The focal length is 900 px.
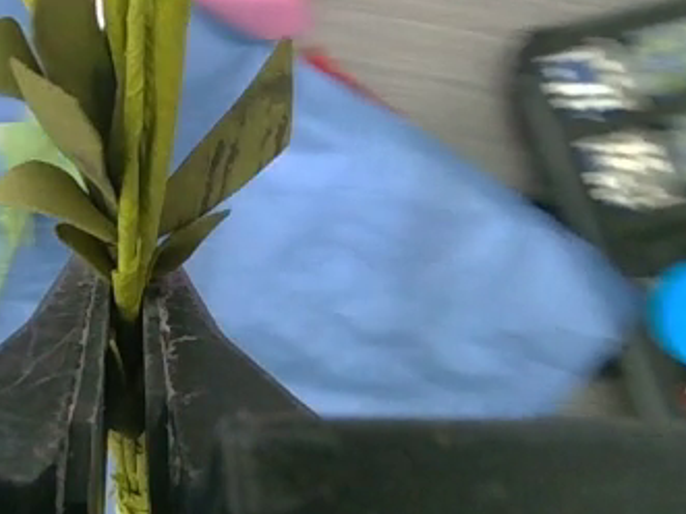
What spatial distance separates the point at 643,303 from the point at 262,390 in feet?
1.29

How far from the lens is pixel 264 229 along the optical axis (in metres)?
0.48

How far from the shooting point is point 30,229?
0.52 meters

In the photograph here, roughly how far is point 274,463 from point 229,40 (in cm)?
49.9

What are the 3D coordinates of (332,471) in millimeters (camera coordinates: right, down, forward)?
(-1, 8, 35)

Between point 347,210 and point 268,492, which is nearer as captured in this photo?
point 268,492

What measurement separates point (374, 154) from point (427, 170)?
2.9 cm

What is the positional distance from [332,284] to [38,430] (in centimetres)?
40.3

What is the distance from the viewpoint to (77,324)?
10.5 centimetres

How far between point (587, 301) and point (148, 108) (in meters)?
0.36

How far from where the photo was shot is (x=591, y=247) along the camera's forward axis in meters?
0.46

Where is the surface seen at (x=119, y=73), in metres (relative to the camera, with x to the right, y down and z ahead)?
(-0.028, -0.023, 0.110)

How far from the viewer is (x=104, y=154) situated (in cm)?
11.4

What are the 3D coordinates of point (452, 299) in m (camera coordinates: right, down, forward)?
(0.051, 0.020, 0.467)

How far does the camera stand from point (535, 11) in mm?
564

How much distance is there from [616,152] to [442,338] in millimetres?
123

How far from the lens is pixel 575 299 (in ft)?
1.47

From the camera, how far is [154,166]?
0.11 m

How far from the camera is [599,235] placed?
1.529ft
